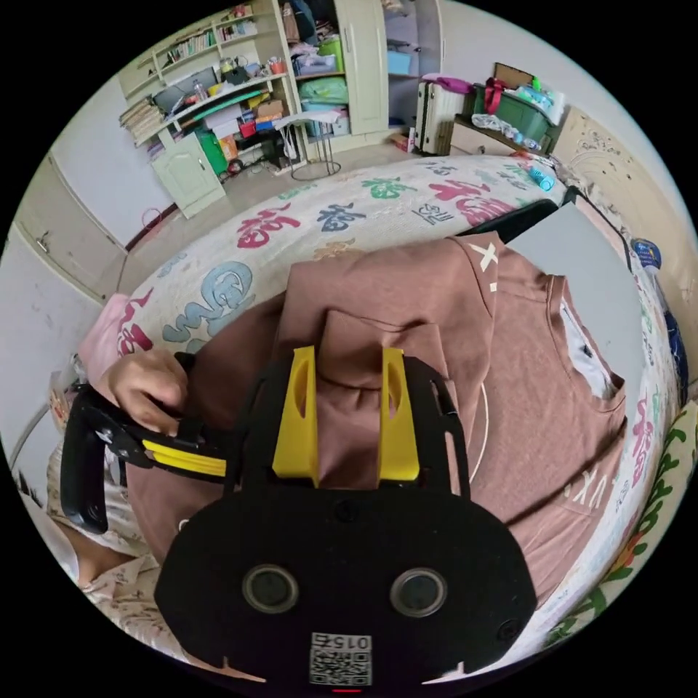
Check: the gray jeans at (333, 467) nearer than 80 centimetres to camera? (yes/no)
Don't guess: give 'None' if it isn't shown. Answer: None
What distance separates the surface at (321, 245) from the camera, in cm? A rough figure will do. Answer: 29
Locate a patterned bedsheet and estimate the distance from the camera (cm). Don't guess: give 'None' if it isn't shown. Answer: (350, 211), 33 centimetres
